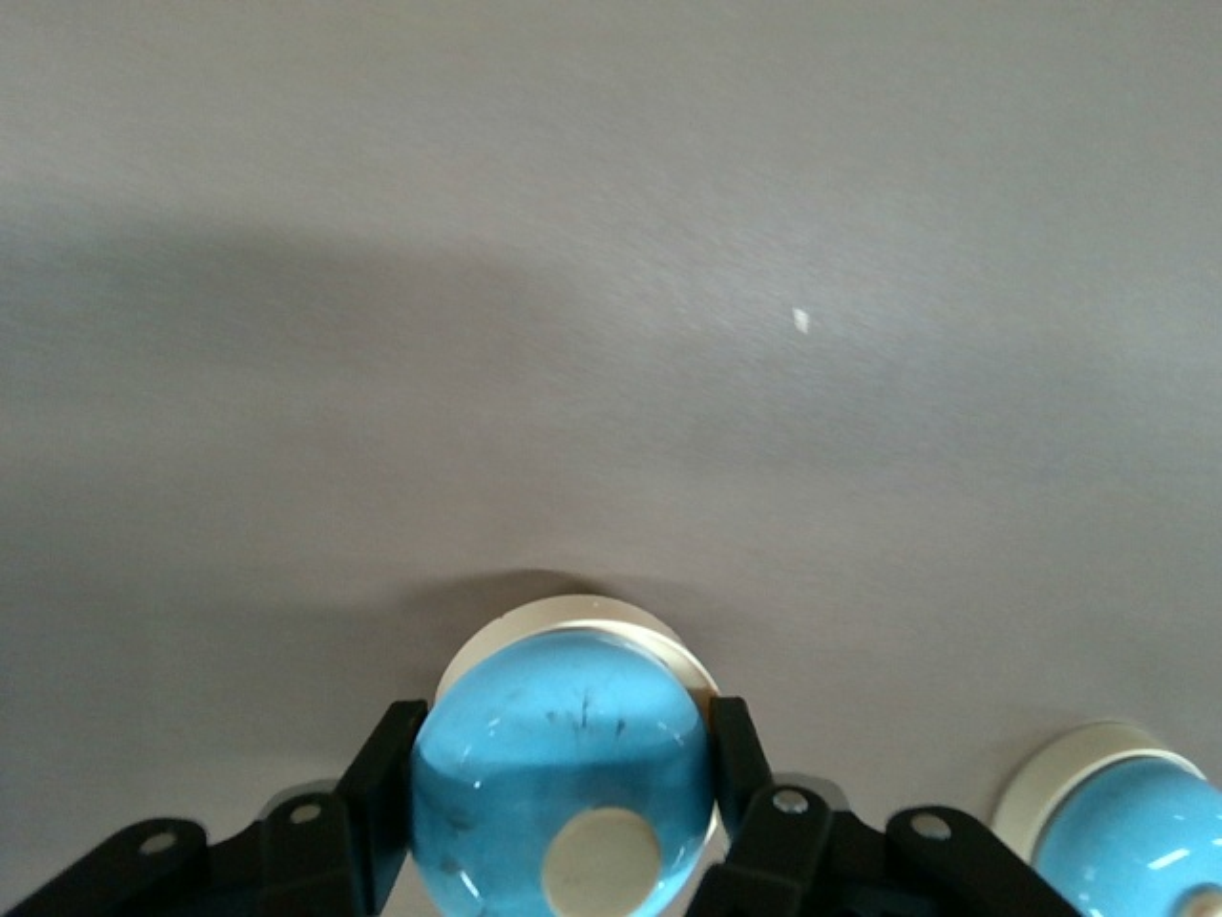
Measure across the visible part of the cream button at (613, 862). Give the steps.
True size ~ 1.9 cm
Endpoints: (545, 862), (659, 862)
Size in pixels = 659 - 545 = 114 px
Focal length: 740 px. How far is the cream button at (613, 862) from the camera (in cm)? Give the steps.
Depth = focal length * true size / size in pixels = 740 * 1.9 / 114 = 12.3 cm
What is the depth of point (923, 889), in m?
0.10
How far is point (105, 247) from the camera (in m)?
0.14
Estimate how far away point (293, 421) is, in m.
0.15
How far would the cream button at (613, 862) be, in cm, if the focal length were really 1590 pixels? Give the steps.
Depth = focal length * true size / size in pixels = 1590 * 1.9 / 114 = 26.5 cm
